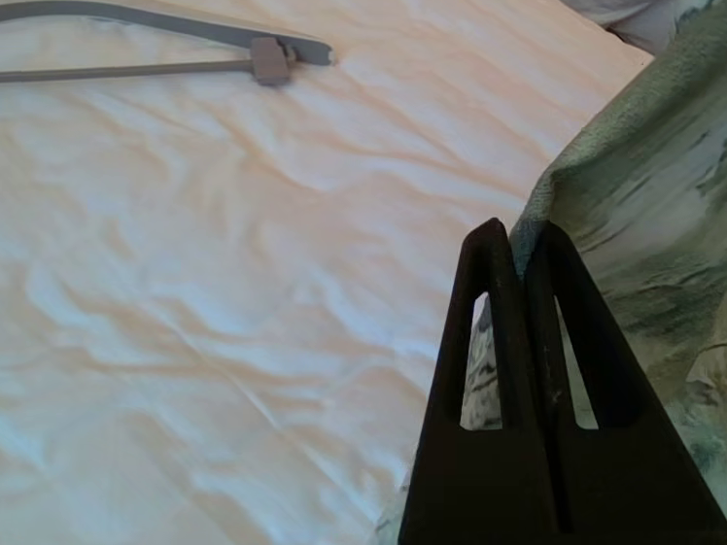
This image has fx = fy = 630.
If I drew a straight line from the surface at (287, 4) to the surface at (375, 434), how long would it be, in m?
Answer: About 0.445 metres apart.
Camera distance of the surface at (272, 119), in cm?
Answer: I'd say 53.9 centimetres.
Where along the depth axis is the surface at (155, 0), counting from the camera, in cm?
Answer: It's 59.3 centimetres away.
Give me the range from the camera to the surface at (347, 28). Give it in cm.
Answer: Looks like 62.1 centimetres.
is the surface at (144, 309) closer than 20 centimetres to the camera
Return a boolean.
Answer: False
